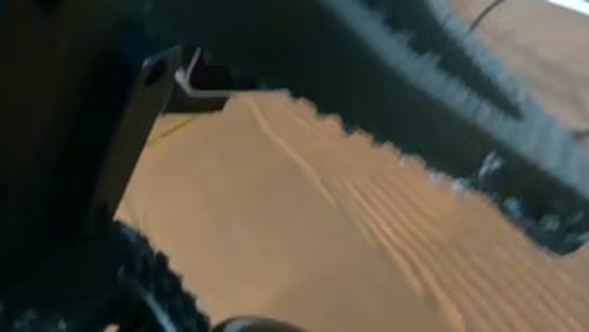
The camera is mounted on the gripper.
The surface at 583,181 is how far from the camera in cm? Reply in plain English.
The depth of the surface at 583,181 is 9.5 cm.
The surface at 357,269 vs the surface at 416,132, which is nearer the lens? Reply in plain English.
Comparing the surface at 357,269 and the surface at 416,132, the smaller distance from the camera belongs to the surface at 416,132.
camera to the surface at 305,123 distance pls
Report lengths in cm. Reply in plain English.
From the viewpoint of this photo, the surface at 305,123 is 87.9 cm away.
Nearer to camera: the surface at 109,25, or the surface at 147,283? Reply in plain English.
From the camera's viewpoint, the closer of the surface at 109,25 and the surface at 147,283 is the surface at 109,25.
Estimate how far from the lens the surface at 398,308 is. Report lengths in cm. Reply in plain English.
Relative to the camera, the surface at 398,308 sits at a depth of 62.1 cm.
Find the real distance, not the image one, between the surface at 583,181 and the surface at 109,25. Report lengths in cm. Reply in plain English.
The surface at 583,181 and the surface at 109,25 sit about 7.6 cm from each other.
